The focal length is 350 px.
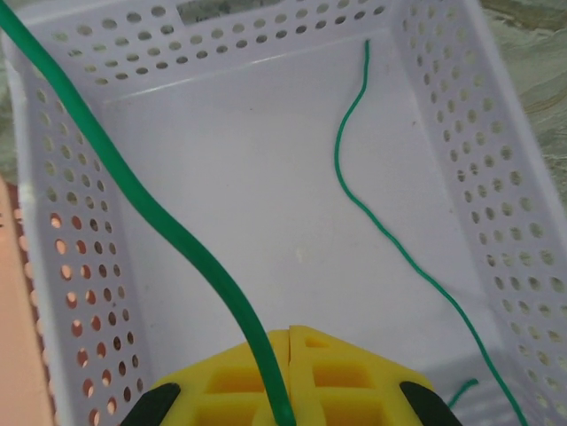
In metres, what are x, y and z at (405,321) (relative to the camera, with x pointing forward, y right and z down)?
(0.237, 0.083, 0.074)

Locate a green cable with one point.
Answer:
(178, 234)

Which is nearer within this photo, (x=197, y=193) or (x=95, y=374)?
(x=95, y=374)

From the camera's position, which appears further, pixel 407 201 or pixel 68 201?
pixel 407 201

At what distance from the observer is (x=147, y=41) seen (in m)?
0.22

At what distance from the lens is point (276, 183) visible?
0.828ft

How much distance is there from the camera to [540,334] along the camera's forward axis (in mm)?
195

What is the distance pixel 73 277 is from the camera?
0.600 feet

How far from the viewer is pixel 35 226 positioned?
0.557ft

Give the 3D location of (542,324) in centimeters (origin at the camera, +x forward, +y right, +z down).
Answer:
(19.3, 14.5, 6.2)

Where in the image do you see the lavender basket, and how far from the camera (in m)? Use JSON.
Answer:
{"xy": [222, 30], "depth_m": 0.231}

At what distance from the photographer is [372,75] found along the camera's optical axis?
0.26 metres

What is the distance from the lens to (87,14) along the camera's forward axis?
0.633 ft

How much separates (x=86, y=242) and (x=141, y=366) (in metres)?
0.09

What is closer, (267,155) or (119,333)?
(119,333)

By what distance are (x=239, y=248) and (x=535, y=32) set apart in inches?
11.40

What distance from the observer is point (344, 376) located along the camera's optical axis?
72mm

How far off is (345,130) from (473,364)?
7.30 inches

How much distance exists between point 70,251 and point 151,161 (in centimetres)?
9.2
